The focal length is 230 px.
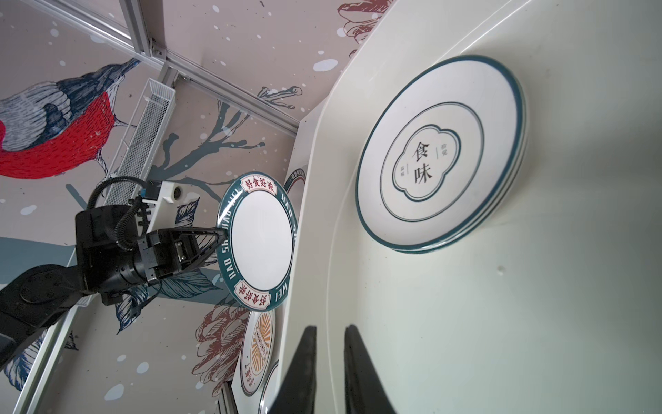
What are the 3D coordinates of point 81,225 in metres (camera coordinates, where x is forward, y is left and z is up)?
(0.348, 0.373, -0.031)

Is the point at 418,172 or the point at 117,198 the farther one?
the point at 117,198

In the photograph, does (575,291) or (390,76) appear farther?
(390,76)

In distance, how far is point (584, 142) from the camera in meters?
0.147

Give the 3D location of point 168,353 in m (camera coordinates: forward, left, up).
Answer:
(0.582, 0.406, -0.352)

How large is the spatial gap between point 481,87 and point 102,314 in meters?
0.793

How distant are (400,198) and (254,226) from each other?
0.700 feet

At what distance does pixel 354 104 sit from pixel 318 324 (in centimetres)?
25.5

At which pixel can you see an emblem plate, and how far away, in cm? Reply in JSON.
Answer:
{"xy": [440, 154], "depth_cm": 21.7}

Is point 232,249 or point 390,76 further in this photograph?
point 232,249

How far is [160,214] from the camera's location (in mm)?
363

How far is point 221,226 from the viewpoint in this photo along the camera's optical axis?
0.373m

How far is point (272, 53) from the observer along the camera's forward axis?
524 millimetres

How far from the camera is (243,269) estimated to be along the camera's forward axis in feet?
1.142

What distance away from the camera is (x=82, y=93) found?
52.8 centimetres

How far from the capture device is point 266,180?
0.315 m

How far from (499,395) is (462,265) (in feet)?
0.253

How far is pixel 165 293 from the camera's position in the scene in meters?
0.586
